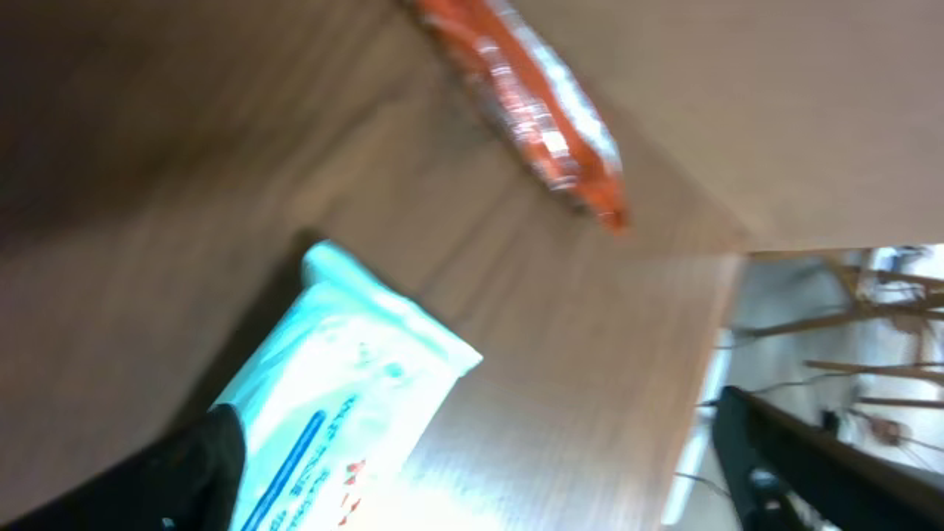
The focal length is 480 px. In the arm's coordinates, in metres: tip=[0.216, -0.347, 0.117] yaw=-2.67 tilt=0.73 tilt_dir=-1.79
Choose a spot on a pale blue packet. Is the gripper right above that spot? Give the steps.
Pale blue packet: at (342, 397)
Spot straight below the gripper: (332, 378)
Gap right in the picture ≈ 0.005 m
Gap up in the picture ≈ -0.007 m
Picture right, in the arm's axes = (cos(yaw), sin(yaw)) = (cos(-2.67), sin(-2.67)) = (-0.891, -0.454)
Picture up, in the arm's axes = (-sin(yaw), cos(yaw)) = (0.454, -0.891)
Move = gap right * picture right + gap up * picture up = 0.005 * (-0.891, -0.454) + (-0.007) * (0.454, -0.891) = (-0.008, 0.004) m
Goal = tip + move = (0.216, -0.347) + (-0.008, 0.004) = (0.208, -0.343) m
Distance to move = sqrt((-0.008)^2 + 0.004^2) = 0.009 m
Lined up (within 0.02 m)? 0.009 < 0.02, so yes
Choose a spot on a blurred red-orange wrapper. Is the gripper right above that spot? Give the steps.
Blurred red-orange wrapper: at (519, 90)
Spot straight below the gripper: (332, 378)
Gap right in the picture ≈ 0.091 m
Gap up in the picture ≈ 0.142 m
Picture right, in the arm's axes = (cos(yaw), sin(yaw)) = (cos(-2.67), sin(-2.67)) = (-0.891, -0.454)
Picture up, in the arm's axes = (-sin(yaw), cos(yaw)) = (0.454, -0.891)
Move = gap right * picture right + gap up * picture up = 0.091 * (-0.891, -0.454) + 0.142 * (0.454, -0.891) = (-0.017, -0.168) m
Goal = tip + move = (0.216, -0.347) + (-0.017, -0.168) = (0.199, -0.515) m
Distance to move = sqrt((-0.017)^2 + (-0.168)^2) = 0.169 m
Lined up (within 0.02 m)? 0.169 >= 0.02, so no
